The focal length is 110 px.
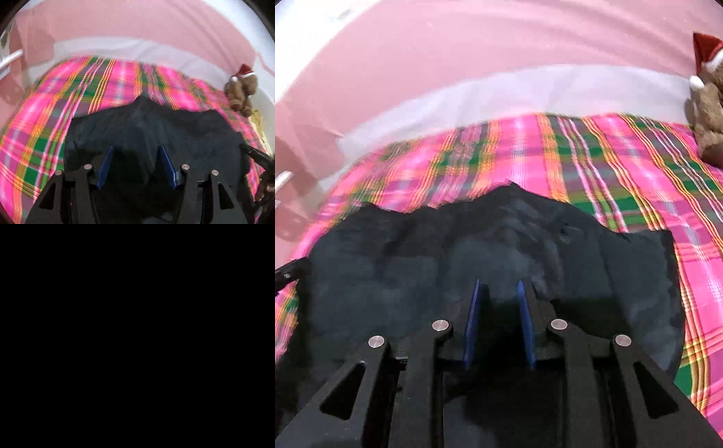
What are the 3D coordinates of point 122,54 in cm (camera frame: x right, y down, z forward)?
(-7.6, -38.2, 54.7)

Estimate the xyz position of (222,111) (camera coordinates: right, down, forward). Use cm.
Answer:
(51.0, -4.2, 46.6)

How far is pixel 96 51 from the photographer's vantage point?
1.697 feet

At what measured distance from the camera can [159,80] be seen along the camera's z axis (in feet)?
1.54

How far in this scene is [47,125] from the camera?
18.8 cm

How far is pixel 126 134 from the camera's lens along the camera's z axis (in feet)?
0.46

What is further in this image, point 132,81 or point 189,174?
point 132,81

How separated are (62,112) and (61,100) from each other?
0.173 feet

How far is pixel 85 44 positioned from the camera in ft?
1.56

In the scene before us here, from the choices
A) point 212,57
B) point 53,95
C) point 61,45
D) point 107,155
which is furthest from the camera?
point 212,57

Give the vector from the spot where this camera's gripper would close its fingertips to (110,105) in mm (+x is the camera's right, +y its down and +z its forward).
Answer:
(-72, -70, 162)

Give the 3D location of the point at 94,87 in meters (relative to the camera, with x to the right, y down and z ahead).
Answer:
(-0.138, -0.102, 0.326)

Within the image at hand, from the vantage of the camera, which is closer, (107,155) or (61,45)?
(107,155)

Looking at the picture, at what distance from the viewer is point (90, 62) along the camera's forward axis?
454 mm

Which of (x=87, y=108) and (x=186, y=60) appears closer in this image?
(x=87, y=108)

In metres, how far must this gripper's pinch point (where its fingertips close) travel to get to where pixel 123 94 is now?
0.24

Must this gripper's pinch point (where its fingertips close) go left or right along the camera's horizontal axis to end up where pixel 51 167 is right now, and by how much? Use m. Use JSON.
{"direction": "left", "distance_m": 0.154}

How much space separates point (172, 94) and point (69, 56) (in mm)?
676

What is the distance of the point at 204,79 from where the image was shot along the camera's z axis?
0.65m

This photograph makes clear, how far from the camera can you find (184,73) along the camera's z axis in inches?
24.99

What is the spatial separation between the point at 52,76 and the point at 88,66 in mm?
179

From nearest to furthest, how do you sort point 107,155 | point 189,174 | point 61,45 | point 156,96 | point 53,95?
1. point 189,174
2. point 107,155
3. point 53,95
4. point 156,96
5. point 61,45

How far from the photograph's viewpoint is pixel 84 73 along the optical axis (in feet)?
1.21

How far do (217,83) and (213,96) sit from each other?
26.2 cm

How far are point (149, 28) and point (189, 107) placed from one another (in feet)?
1.61

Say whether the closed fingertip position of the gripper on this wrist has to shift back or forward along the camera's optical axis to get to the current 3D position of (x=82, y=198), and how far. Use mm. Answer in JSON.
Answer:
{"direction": "back", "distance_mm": 89}

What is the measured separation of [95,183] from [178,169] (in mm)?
61
